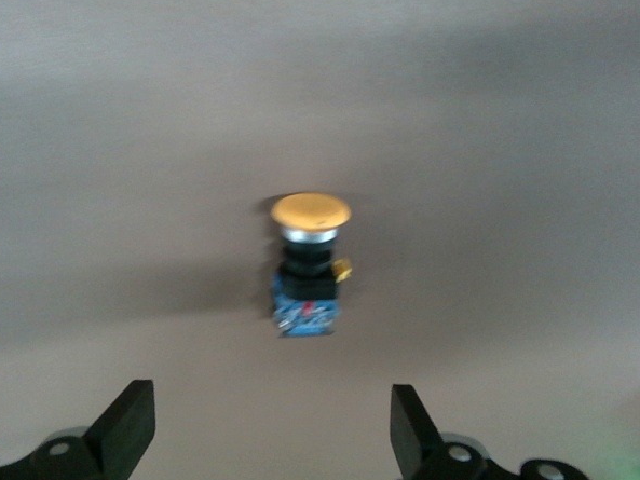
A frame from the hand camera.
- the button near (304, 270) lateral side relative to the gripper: Right
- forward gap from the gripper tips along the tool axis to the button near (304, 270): 2.7 inches
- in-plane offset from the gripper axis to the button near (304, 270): 0.5 inches to the right; 1.8 inches up
